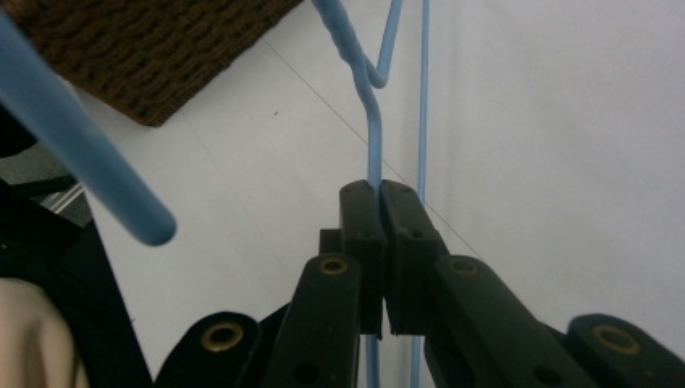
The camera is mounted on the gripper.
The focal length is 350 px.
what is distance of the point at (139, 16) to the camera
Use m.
0.230 metres.
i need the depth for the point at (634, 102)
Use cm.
19.3 centimetres.
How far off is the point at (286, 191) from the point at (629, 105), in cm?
20.7 centimetres.
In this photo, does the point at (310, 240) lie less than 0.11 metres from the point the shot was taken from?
No.
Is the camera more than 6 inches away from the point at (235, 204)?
Yes.
